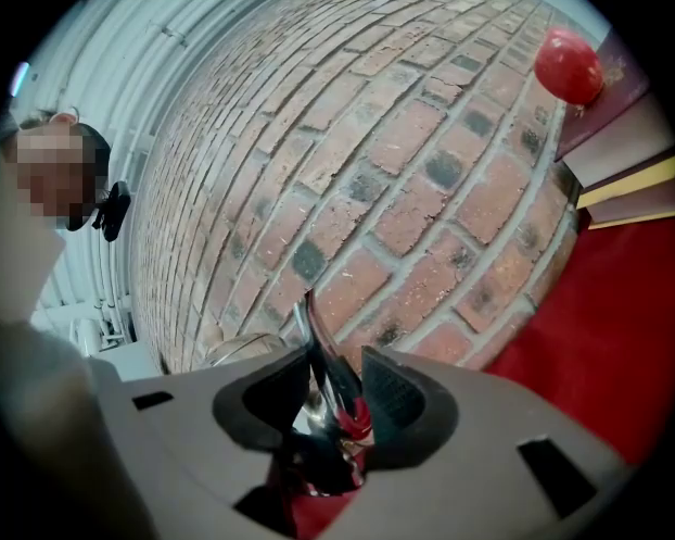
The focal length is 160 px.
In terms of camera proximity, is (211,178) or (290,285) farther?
(211,178)

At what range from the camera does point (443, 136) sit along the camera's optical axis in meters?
0.128

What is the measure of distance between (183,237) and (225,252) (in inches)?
7.91

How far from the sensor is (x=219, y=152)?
248 millimetres

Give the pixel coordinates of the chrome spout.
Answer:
(319, 342)

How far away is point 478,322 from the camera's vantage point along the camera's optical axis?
13.4cm

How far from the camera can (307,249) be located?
19.3 cm

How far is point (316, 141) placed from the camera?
0.177 metres

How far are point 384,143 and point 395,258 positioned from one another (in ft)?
0.416

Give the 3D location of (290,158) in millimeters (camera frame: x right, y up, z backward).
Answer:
(-63, 151, -192)

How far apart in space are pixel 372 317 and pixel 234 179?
302 millimetres

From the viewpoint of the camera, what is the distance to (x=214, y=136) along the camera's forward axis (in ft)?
0.842

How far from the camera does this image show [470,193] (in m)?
0.127

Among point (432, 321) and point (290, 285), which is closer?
point (432, 321)

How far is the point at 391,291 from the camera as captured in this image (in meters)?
0.163

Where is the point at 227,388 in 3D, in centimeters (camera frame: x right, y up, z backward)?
(-4.6, -5.0, -5.2)

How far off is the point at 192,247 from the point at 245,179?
214mm
